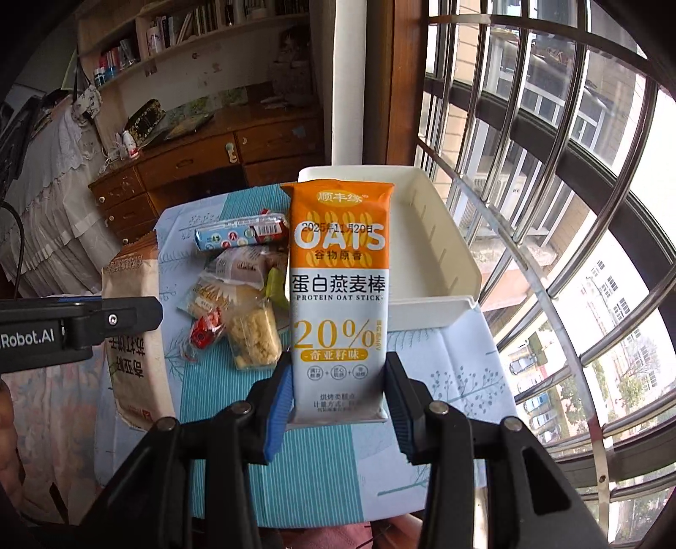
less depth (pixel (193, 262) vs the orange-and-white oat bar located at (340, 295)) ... The orange-and-white oat bar located at (340, 295)
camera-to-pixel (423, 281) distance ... 394 mm
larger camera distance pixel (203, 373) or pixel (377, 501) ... Pixel (203, 373)
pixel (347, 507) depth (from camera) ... 213 mm
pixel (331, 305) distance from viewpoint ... 99 mm
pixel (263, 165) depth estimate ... 923 mm
